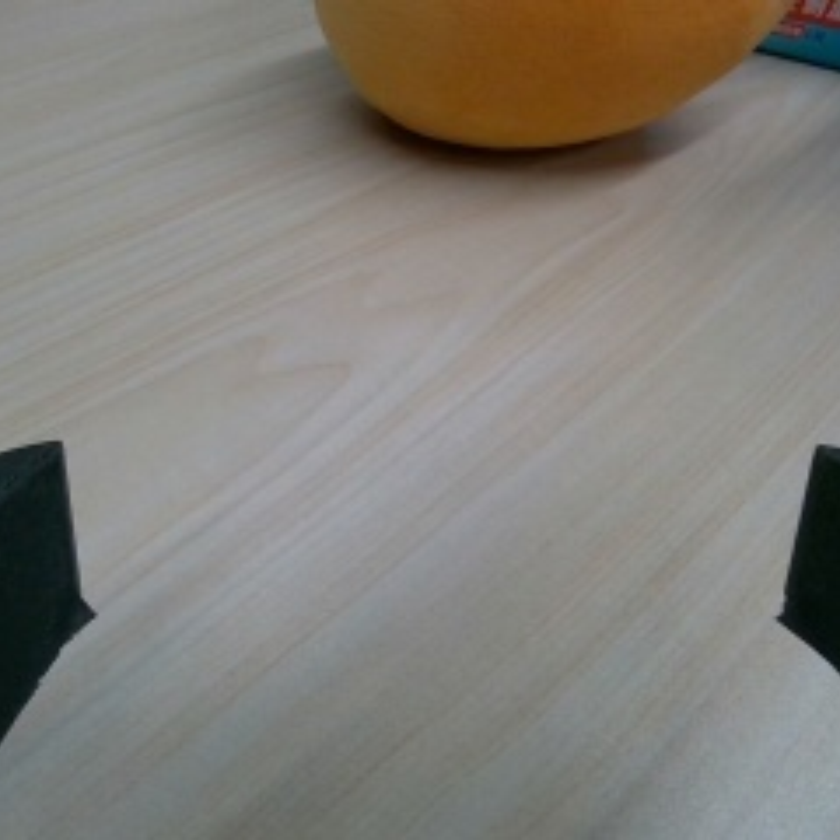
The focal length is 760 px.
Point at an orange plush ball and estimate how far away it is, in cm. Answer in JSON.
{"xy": [502, 75], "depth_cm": 21.8}
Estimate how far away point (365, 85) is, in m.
0.24
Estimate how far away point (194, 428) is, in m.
0.17
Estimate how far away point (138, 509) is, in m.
0.16
